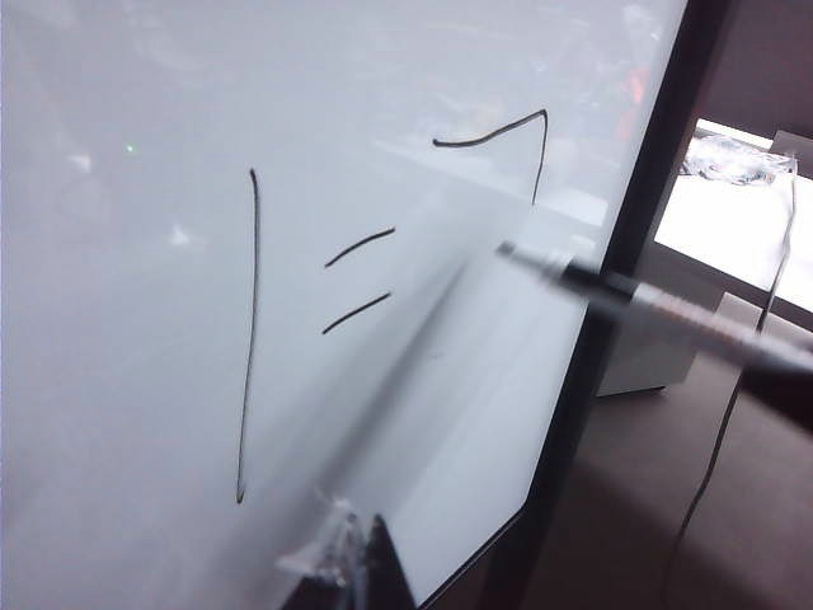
The z-distance from the camera to the whiteboard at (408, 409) is 28.2cm.
The side offset from the fingertips to the whiteboard works out to 0.3cm to the right.
